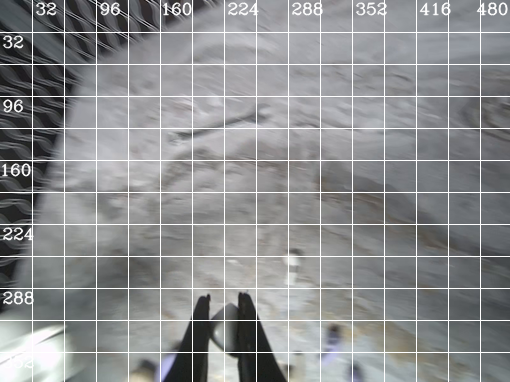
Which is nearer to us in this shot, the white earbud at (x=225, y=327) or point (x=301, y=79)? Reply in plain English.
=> That would be the white earbud at (x=225, y=327).
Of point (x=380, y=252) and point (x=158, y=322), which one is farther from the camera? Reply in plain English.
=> Point (x=158, y=322).
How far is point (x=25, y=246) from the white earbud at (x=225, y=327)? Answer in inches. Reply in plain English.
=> Best guess: 24.3 inches.
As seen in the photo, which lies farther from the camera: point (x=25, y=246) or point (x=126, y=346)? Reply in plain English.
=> Point (x=25, y=246) is more distant.
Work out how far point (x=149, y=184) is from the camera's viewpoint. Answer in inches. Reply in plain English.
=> It's 13.9 inches away.
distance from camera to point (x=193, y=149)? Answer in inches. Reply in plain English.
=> 13.5 inches, roughly.
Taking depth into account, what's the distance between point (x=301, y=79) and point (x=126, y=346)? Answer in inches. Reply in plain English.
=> It comes to 17.3 inches.
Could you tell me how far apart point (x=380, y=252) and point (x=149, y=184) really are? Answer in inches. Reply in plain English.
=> My estimate is 13.4 inches.
